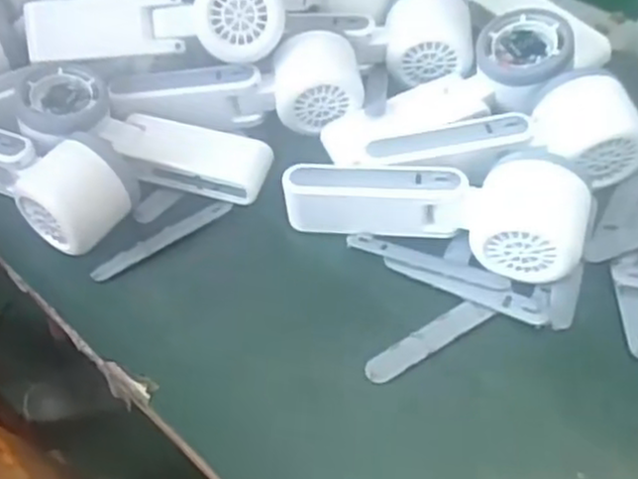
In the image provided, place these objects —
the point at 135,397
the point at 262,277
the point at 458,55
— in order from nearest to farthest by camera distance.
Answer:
the point at 135,397, the point at 262,277, the point at 458,55

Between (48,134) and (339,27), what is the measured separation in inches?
8.05

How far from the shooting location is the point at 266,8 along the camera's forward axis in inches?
18.58

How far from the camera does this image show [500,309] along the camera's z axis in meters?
0.42

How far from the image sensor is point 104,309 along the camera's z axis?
434 millimetres

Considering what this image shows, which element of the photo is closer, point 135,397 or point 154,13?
point 135,397

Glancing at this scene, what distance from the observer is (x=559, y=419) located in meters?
0.39

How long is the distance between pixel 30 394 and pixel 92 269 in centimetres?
76.4

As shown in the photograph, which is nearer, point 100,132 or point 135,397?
point 135,397

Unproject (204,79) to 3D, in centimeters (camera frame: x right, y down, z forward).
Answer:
(-7.4, -10.3, 48.7)

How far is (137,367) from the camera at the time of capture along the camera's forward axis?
0.41 meters

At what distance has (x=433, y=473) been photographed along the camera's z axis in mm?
383

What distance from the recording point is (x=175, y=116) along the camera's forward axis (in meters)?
0.49

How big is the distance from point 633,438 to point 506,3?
322 millimetres

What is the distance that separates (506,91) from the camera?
19.36 inches

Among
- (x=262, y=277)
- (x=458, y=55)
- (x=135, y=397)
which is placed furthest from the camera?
(x=458, y=55)

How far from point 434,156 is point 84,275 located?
0.22m

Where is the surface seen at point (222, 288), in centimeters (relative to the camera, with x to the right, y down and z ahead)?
(-5.7, 2.8, 44.4)

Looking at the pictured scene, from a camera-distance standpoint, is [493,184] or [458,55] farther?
[458,55]

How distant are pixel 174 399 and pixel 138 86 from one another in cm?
20.8

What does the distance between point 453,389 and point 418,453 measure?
1.54 inches

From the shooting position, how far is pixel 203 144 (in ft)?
1.58

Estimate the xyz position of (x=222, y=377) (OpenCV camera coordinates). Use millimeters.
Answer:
(-52, 74, 409)
